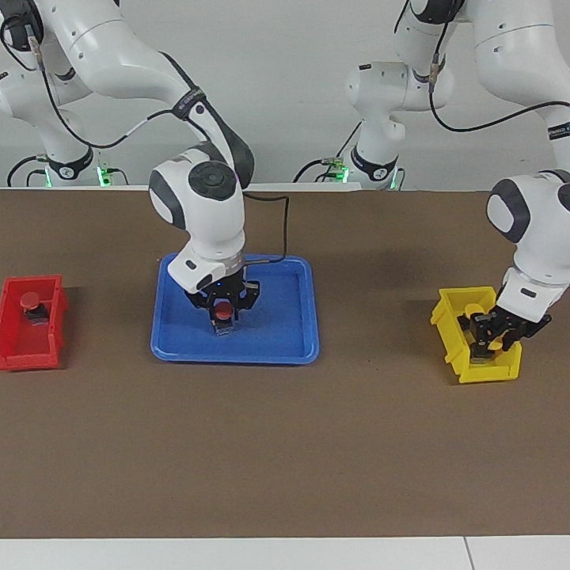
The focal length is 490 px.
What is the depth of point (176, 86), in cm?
77.1
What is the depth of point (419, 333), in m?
1.007
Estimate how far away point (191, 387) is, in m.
0.938
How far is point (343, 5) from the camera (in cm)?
148.9
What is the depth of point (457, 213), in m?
1.210
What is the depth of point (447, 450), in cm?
86.9
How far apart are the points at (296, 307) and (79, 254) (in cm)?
50.7
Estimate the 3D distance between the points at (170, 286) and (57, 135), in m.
0.488
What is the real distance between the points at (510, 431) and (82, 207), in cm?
103.8
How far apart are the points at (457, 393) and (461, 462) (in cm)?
13.3
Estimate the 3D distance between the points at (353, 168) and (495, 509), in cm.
88.4
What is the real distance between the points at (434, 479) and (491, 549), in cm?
12.5
